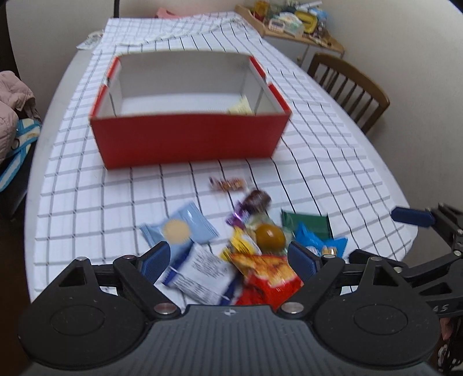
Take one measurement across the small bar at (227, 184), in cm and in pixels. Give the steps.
True span ≈ 5.8 cm
Endpoints: (209, 184), (247, 185)
Span in pixels = sqrt((247 - 209)^2 + (185 - 184)^2) = 38 px
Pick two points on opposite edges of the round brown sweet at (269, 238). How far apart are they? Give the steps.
True span ≈ 4.0 cm
Endpoints: (255, 240), (285, 236)
Span in pixels = sqrt((285 - 255)^2 + (240 - 236)^2) = 30 px
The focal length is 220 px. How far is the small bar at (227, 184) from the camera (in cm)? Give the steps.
Distance = focal length * true span / span in pixels = 220 * 5.8 / 38 = 33.6 cm
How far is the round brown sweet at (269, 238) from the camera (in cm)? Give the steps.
Distance = focal length * true span / span in pixels = 220 * 4.0 / 30 = 29.3 cm
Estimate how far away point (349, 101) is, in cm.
97.1
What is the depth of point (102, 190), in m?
0.289
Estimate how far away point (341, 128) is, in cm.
49.6
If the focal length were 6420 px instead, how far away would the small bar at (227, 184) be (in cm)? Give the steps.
Distance = focal length * true span / span in pixels = 6420 * 5.8 / 38 = 979.9 cm
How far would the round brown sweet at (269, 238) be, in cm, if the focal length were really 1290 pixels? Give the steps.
Distance = focal length * true span / span in pixels = 1290 * 4.0 / 30 = 172.0 cm
